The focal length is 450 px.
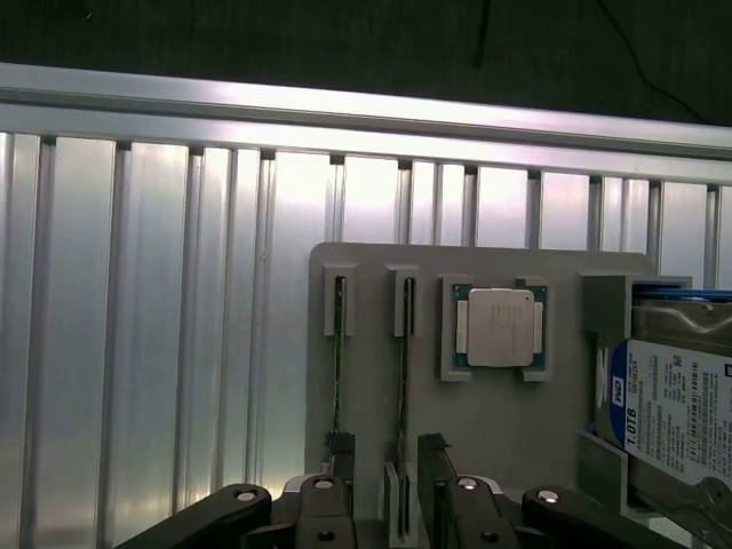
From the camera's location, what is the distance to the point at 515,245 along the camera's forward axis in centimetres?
27.0

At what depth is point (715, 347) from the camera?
18.4 centimetres

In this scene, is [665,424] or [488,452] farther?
[488,452]

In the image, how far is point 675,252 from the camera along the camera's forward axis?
28.1cm

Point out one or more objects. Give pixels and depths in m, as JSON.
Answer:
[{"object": "gray tray", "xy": [366, 390], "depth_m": 0.253}, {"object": "ram", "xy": [403, 379], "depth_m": 0.247}, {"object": "silver drive", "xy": [677, 405], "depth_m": 0.202}, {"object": "square shiny chip", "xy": [500, 327], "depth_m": 0.248}]

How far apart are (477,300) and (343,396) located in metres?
0.091

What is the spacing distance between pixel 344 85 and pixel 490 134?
930mm

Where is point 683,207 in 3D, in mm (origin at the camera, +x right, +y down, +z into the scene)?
(202, -46, 283)

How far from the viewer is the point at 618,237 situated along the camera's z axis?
10.94 inches

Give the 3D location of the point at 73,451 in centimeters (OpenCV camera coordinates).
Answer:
(-16.1, 9.5, 24.6)

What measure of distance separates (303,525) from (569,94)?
1343mm

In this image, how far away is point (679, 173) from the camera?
283 millimetres

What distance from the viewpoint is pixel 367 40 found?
1.120 m

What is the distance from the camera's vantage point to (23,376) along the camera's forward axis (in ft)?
0.802

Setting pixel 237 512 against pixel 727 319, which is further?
pixel 727 319

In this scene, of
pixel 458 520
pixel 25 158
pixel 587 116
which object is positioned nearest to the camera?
pixel 458 520

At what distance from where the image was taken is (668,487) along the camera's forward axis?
0.675ft

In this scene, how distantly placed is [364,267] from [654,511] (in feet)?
0.635
